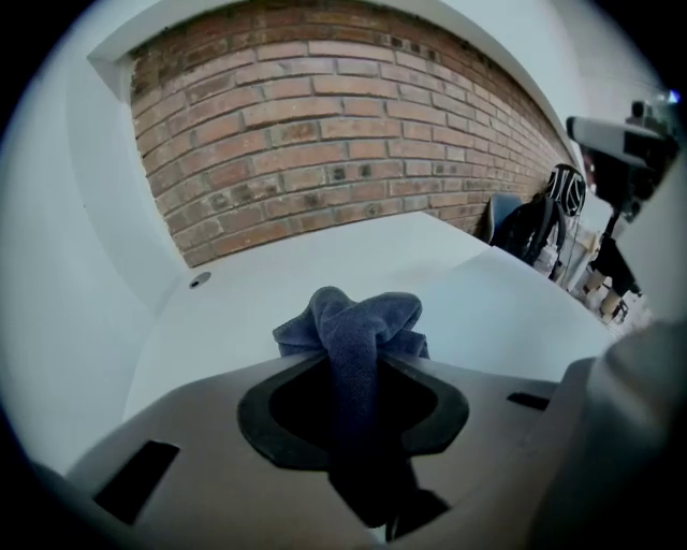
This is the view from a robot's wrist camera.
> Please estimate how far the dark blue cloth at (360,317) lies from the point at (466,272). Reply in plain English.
The point at (466,272) lies at a distance from the dark blue cloth at (360,317) of about 26.6 cm.
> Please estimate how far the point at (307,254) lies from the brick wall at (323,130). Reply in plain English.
The brick wall at (323,130) lies at a distance from the point at (307,254) of about 31.6 cm.
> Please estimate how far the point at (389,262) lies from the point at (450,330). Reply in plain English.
The point at (450,330) lies at a distance from the point at (389,262) of about 16.8 cm.
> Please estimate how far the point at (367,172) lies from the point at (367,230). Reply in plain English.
The point at (367,230) lies at a distance from the point at (367,172) of about 17.1 cm.
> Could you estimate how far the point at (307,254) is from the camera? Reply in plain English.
From where the picture was taken, the point at (307,254) is about 37.1 cm away.
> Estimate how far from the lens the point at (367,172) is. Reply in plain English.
The depth of the point at (367,172) is 41.9 cm.
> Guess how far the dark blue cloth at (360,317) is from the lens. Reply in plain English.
In camera coordinates, the dark blue cloth at (360,317) has a depth of 11.0 cm.
